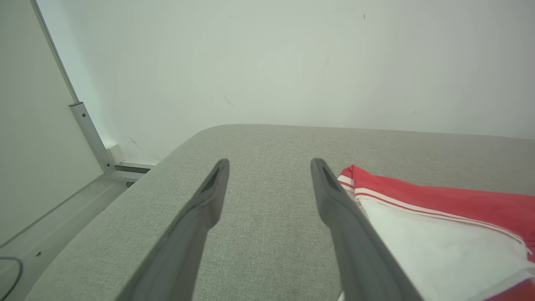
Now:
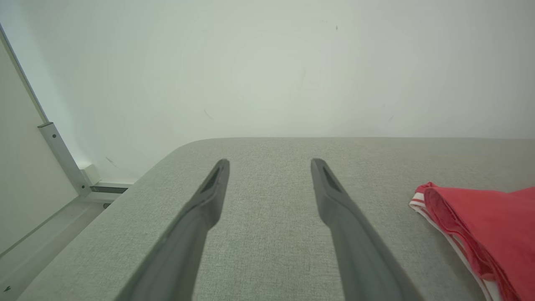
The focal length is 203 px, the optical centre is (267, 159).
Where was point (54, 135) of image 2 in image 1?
[83, 114]
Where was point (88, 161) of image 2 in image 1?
[114, 141]
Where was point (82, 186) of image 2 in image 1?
[108, 164]
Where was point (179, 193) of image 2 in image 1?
[203, 171]
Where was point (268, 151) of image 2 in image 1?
[289, 137]
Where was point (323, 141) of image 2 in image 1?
[344, 131]
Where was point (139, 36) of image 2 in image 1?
[167, 20]
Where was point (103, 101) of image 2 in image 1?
[130, 84]
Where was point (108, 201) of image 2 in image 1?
[131, 180]
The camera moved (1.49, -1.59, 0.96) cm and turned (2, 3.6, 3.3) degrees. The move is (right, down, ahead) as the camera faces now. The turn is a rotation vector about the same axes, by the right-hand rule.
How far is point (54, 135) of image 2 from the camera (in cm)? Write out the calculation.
Same point in image 1: (83, 114)
Lens distortion: too large to triangulate
Depth by eye ≈ 69.6 cm
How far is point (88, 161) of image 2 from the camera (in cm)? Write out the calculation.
Same point in image 1: (114, 141)
Lens distortion: too large to triangulate
Depth by eye ≈ 83.9 cm
